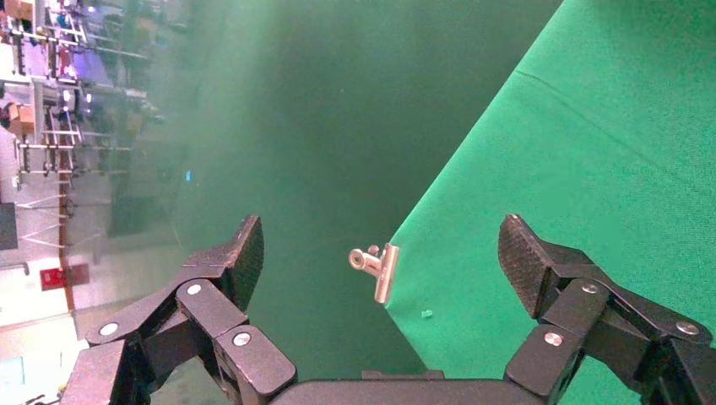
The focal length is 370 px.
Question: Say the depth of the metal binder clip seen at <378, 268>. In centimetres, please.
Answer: 43.7 centimetres

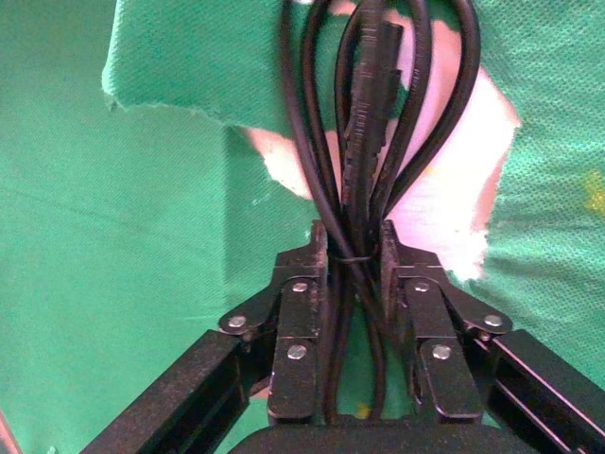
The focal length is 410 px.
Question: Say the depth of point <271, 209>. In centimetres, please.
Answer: 19.0 centimetres

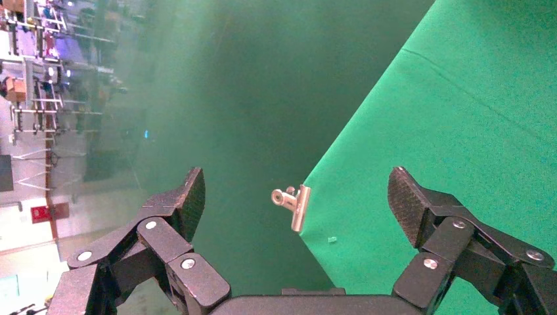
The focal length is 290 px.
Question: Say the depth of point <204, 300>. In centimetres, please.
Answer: 7.4 centimetres

